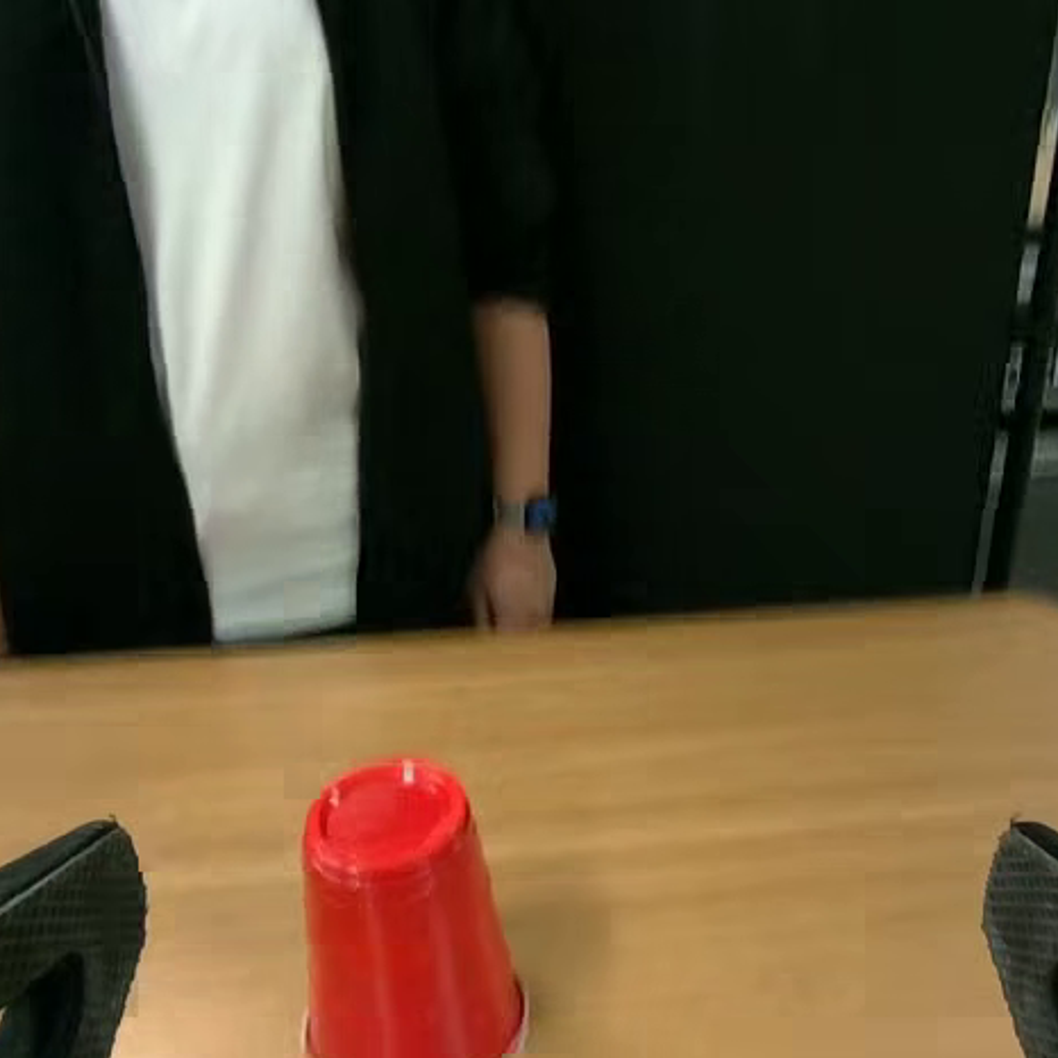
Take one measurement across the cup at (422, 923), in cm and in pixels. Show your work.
True size ≈ 7.3 cm
Edge pixels: (308, 925), (499, 923)
Size in the image = √((499 − 308)² + (925 − 923)²) = 191 px
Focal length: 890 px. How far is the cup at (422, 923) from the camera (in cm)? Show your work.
Depth = focal length × true size / size in the image = 890 × 7.3 / 191 = 34.0 cm
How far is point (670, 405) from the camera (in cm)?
90.6
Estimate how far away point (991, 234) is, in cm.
91.1
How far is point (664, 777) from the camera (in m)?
0.521
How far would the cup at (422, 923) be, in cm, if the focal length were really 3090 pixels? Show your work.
Depth = focal length × true size / size in the image = 3090 × 7.3 / 191 = 118.1 cm
